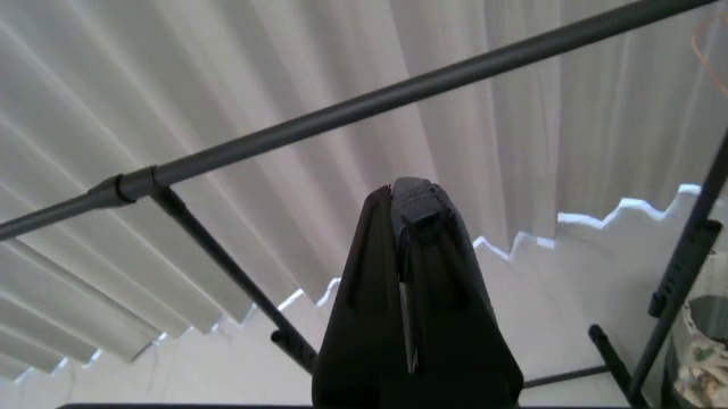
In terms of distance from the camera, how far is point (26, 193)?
3.694 feet

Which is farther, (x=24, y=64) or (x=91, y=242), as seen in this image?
(x=91, y=242)

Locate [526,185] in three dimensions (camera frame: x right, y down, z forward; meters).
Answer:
(0.585, -0.078, 1.313)

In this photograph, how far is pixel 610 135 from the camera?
1182 millimetres

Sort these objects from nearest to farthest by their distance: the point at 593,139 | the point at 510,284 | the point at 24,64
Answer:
the point at 24,64
the point at 593,139
the point at 510,284

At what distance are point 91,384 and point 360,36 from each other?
193.4 cm

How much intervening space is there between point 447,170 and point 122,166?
1.041 meters

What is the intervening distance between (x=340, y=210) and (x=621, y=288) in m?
1.012

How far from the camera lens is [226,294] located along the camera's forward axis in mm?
1593

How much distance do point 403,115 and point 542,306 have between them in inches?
33.13

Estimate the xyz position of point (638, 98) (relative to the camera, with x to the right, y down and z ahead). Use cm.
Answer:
(83.9, -33.4, 110.8)

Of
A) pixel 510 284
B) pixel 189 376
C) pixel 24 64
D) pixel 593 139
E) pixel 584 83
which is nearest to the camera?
pixel 24 64

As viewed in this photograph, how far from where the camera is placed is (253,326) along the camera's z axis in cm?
163.9

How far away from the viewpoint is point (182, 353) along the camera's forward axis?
1658mm

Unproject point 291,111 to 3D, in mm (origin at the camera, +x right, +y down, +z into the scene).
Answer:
(-202, -275, 1054)

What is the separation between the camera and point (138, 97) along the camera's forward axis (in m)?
0.988

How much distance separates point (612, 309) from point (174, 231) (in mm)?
1534

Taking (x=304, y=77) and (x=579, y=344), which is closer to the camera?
(x=304, y=77)

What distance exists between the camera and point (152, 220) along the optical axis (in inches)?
50.56

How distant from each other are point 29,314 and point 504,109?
198.5 cm

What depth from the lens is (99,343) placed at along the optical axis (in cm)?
165.6

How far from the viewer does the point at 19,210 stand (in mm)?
1160

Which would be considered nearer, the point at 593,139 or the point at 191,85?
the point at 191,85
